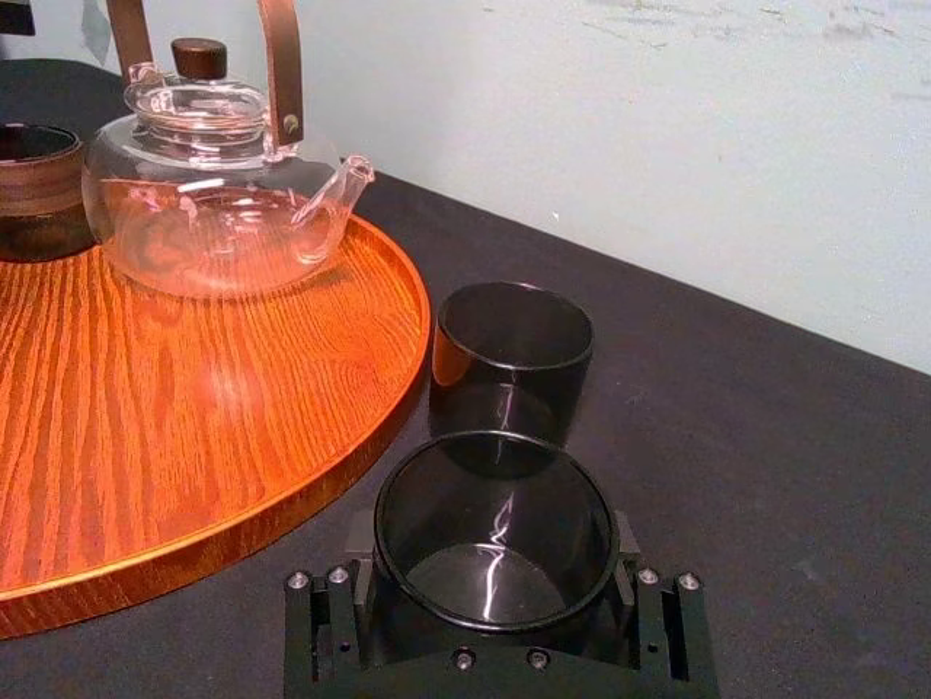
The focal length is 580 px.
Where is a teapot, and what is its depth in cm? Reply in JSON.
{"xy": [218, 197], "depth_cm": 28.7}
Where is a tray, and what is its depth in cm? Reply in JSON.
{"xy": [176, 430], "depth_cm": 24.1}
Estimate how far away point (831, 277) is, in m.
0.368
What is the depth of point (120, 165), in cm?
28.7
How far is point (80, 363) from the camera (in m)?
0.269
